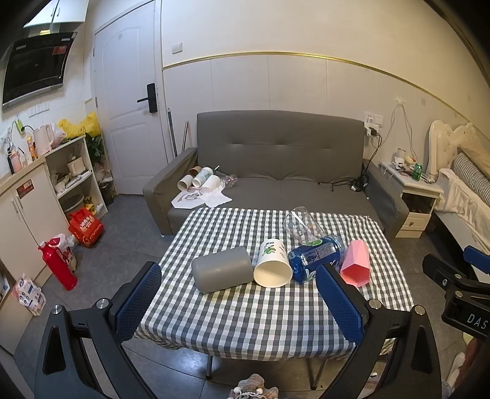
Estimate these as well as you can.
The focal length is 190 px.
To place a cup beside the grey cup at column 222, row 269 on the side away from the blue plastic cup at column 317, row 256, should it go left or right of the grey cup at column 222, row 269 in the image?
left

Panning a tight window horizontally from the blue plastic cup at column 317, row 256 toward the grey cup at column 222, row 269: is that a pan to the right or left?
left

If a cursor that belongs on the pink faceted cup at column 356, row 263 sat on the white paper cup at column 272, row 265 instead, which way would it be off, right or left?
left

